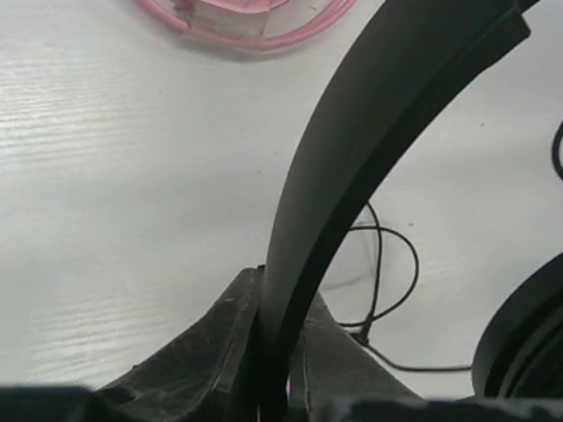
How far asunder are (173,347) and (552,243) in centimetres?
47.4

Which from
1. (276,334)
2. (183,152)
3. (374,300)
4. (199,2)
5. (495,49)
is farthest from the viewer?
(374,300)

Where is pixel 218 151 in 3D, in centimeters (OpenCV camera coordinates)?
(-4.0, -3.8, 38.5)

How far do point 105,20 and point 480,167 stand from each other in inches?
11.50

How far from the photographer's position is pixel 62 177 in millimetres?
350

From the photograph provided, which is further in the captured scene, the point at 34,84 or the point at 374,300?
the point at 374,300

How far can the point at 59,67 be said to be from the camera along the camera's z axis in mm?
347

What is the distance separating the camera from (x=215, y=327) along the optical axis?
0.339ft

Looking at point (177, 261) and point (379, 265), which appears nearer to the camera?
point (177, 261)

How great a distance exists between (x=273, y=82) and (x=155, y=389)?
33.9 cm

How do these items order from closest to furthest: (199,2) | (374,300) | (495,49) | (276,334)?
(495,49), (276,334), (199,2), (374,300)

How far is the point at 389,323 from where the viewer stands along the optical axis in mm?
440

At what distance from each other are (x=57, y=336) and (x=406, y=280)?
241 mm

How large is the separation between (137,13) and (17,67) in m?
0.08

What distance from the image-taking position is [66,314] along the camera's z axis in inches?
13.92

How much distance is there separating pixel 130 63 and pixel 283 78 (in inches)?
3.90

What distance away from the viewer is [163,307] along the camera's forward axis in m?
0.38

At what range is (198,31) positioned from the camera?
34.9 cm

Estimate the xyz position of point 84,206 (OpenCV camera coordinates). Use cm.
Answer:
(-11.4, -0.2, 35.5)

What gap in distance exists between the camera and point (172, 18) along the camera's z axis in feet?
1.15

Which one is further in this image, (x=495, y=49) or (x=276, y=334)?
(x=276, y=334)

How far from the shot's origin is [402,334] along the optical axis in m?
0.45

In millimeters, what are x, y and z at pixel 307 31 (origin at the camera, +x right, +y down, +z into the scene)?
(16, -113, 380)
